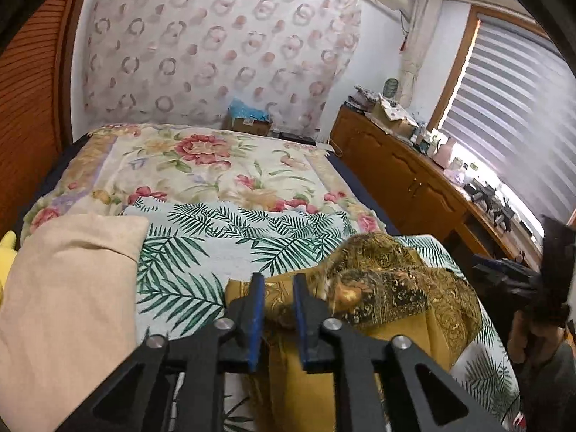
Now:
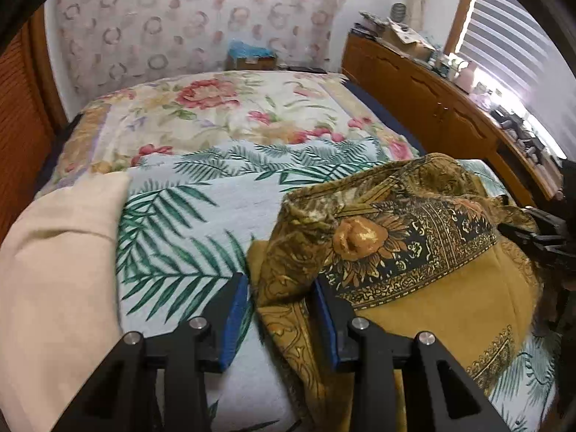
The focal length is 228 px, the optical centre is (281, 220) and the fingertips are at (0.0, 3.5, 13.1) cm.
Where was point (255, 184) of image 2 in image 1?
[235, 246]
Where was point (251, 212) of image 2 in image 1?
[230, 264]
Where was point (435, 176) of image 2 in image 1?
[375, 248]
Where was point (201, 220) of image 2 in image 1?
[197, 263]
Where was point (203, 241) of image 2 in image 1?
[197, 277]
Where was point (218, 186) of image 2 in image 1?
[210, 242]
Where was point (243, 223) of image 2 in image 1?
[224, 270]
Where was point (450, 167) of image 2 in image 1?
[388, 242]
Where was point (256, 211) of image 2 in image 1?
[233, 263]
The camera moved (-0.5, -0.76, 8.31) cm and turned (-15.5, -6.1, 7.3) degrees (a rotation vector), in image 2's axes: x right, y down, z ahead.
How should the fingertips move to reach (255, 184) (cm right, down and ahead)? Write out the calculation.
Same point in image 1: (235, 246)
Lens distortion: small
With the camera's turn undone = (235, 246) rotated by (15.5, 6.1, -7.3) degrees = (259, 188)
Parallax in x = 259 - 255 = 4 px, too small to triangulate
Depth by eye ≈ 17.3 cm
Right of the camera = (x - centre x) × depth / focal length = (255 - 281) × 17.3 / 228 = -2.0 cm
Down from the camera = (y - centre y) × depth / focal length = (184 - 220) × 17.3 / 228 = -2.7 cm
From the fingertips = (right, down, depth) - fingertips = (-2.0, -2.7, 17.3) - (0.0, 3.5, 13.1) = (-2.0, -6.2, 4.2) cm
Between the fingers? no
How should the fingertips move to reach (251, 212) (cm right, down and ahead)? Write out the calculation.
Same point in image 1: (230, 264)
Lens distortion: small
With the camera's turn undone = (230, 264) rotated by (15.5, 6.1, -7.3) degrees = (258, 206)
Parallax in x = 258 - 251 = 7 px, too small to triangulate
Depth by eye ≈ 15.8 cm
Right of the camera = (x - centre x) × depth / focal length = (251 - 281) × 15.8 / 228 = -2.1 cm
Down from the camera = (y - centre y) × depth / focal length = (212 - 220) × 15.8 / 228 = -0.6 cm
From the fingertips = (right, down, depth) - fingertips = (-2.1, -0.6, 15.8) - (0.0, 3.5, 13.1) = (-2.1, -4.1, 2.7) cm
Between the fingers? no
